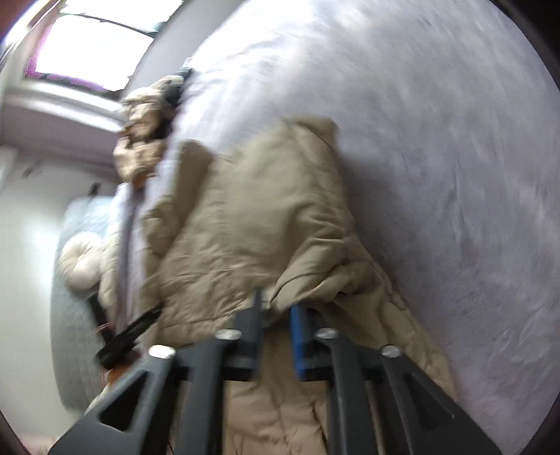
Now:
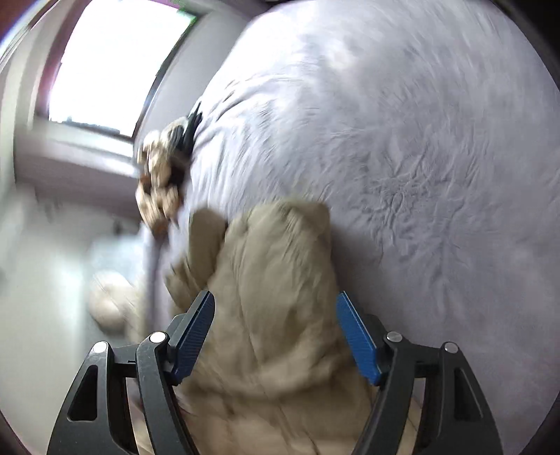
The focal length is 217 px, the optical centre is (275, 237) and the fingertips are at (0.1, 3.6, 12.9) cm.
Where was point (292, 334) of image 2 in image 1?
[287, 252]
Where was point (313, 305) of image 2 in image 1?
[321, 207]
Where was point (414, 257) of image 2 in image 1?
[426, 179]
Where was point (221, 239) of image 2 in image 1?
[205, 174]
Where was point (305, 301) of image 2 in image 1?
[311, 202]
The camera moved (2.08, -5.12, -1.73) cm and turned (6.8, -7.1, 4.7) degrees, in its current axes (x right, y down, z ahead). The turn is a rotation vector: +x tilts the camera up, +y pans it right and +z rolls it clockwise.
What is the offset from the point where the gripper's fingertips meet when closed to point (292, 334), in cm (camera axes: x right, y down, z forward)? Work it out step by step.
Same point in image 1: (287, 252)
Lens distortion: too large to triangulate
Depth by eye ~ 15.7 cm
Right of the camera ~ 1.3 cm
Down from the camera ~ 7.5 cm
Offset = (right, down, depth) - fingertips = (1.3, 7.5, 15.7) - (0.1, 3.6, 12.9) = (1.2, 3.9, 2.8) cm
Between the fingers? no
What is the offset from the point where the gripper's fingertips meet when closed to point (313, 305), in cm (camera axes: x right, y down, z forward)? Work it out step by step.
Same point in image 1: (321, 207)
Lens distortion: small
With the camera's turn undone = (321, 207) rotated by (-6.8, 7.1, -4.7) degrees = (348, 228)
Disparity in y = 228 - 305 = -77 px
Pixels from centre = 228 - 237 = -9 px
Depth = (focal length * move down - pixels from centre * move ahead) / disparity = (217 * (-5.12) - (-9) * (-1.73)) / (-77) = (-1111.04 - 15.57) / (-77) = -1126.61 / (-77) = 14.6 cm
Right of the camera ~ 2.7 cm
Down from the camera ~ 4.8 cm
Offset = (right, down, depth) - fingertips = (2.7, 4.8, 14.6) - (0.1, 3.6, 12.9) = (2.6, 1.2, 1.7) cm
Between the fingers? maybe
